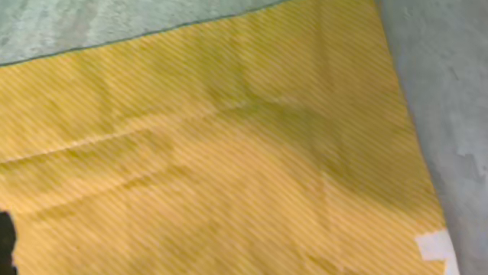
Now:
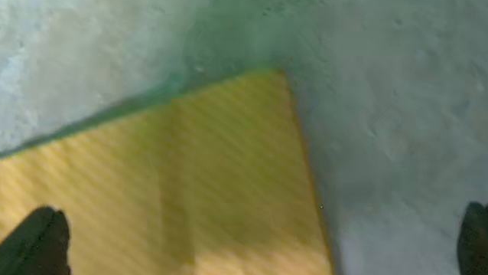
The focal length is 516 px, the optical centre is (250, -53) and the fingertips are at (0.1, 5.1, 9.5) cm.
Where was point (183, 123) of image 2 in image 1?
[322, 3]
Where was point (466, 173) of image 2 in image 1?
[454, 34]
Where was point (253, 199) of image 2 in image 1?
[356, 35]
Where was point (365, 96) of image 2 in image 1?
out of view
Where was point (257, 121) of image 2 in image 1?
[357, 2]
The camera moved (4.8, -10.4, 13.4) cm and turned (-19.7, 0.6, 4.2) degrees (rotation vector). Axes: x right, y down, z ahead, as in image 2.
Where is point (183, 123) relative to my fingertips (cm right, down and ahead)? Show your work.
Match in image 1: (322, 3)
Lens distortion: small
Corrected for the turn = (322, 3) rotated by (19.7, -0.6, -4.2) degrees = (315, -182)
Parallax in y = -182 - 123 = -305 px
Pixels from centre = -182 - (-53) = -129 px
Depth = (focal length * move down - pixels from centre * move ahead) / parallax = (516 * (-10.4) - (-129) * 13.4) / (-305) = (-5366.4 - (-1728.6)) / (-305) = -3637.8 / (-305) = 11.9 cm
Right of the camera ~ -1.5 cm
Down from the camera ~ 3.8 cm
From the fingertips = (right, down, depth) - fingertips = (-1.5, 3.8, 11.9) - (0.1, 5.1, 9.5) = (-1.6, -1.3, 2.4) cm
Is that point where the fingertips would close? no
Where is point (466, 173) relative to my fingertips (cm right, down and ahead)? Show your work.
Match in image 1: (454, 34)
Lens distortion: small
Corrected for the turn = (454, 34) rotated by (19.7, -0.6, -4.2) degrees = (448, -160)
Parallax in y = -160 - 173 = -333 px
Pixels from centre = -160 - (-53) = -107 px
Depth = (focal length * move down - pixels from centre * move ahead) / parallax = (516 * (-10.4) - (-107) * 13.4) / (-333) = (-5366.4 - (-1433.8)) / (-333) = -3932.6 / (-333) = 11.8 cm
Right of the camera ~ 4.9 cm
Down from the camera ~ 4.8 cm
From the fingertips = (right, down, depth) - fingertips = (4.9, 4.8, 11.8) - (0.1, 5.1, 9.5) = (4.8, -0.3, 2.3) cm
Is that point where the fingertips would close? no
